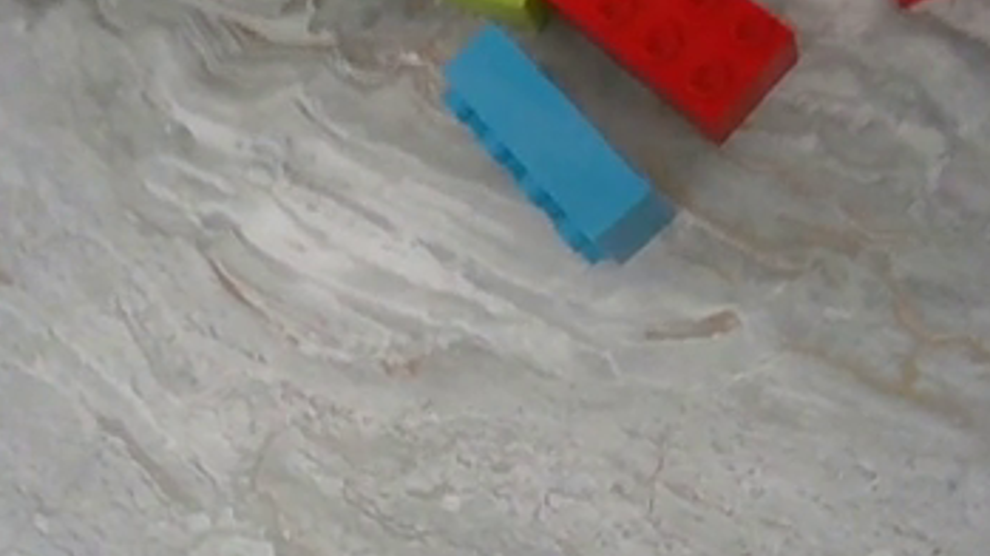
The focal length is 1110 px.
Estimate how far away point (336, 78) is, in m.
0.337
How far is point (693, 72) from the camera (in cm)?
27.9
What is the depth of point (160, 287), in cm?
34.1
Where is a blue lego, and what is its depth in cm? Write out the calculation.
Position in the image: (551, 140)
Edges: (458, 55), (643, 247)
Size in the image = sqrt((643 - 458)^2 + (247 - 55)^2) = 267 px
Actual size ≈ 6.9 cm
Depth = focal length * actual size / size in the image = 1110 * 6.9 / 267 = 28.7 cm
